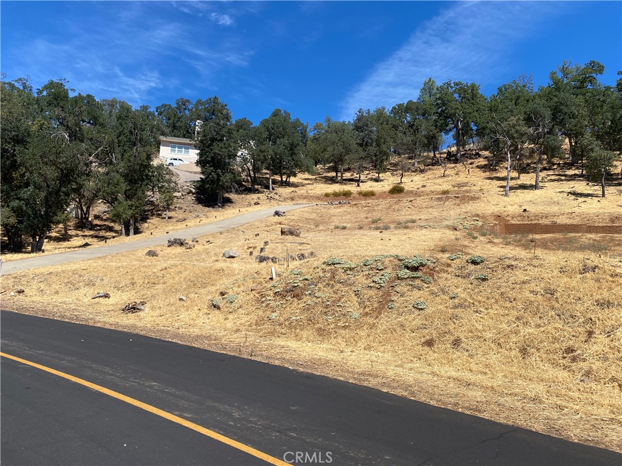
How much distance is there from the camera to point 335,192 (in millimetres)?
54406

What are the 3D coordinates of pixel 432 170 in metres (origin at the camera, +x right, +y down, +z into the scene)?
(19.92, -10.19, 67.38)

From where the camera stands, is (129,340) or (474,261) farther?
(474,261)

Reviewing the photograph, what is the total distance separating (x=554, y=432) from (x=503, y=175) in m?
57.3

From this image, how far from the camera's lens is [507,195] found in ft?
134

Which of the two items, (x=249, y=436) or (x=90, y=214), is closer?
(x=249, y=436)

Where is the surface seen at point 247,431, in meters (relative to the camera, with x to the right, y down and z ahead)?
(-0.75, 2.36, 4.88)

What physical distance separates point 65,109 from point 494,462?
2346 inches

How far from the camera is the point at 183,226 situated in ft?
127

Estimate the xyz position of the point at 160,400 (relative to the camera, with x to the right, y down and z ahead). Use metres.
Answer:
(-2.11, 2.35, 5.76)

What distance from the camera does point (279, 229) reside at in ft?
102

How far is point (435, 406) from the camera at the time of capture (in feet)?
20.1

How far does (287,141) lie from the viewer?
59438mm

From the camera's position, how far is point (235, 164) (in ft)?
182

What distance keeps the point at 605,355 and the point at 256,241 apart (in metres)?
20.8

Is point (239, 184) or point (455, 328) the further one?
point (239, 184)

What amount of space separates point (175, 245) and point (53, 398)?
65.7 feet

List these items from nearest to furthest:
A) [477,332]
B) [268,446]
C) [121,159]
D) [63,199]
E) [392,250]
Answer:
[268,446]
[477,332]
[392,250]
[63,199]
[121,159]

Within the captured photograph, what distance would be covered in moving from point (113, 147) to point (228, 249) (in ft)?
84.9

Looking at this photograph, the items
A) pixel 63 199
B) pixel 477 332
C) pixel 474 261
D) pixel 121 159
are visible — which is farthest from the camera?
pixel 121 159

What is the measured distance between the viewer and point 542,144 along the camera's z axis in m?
46.5

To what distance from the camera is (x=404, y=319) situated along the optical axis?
10383 mm

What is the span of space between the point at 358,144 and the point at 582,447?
6906cm
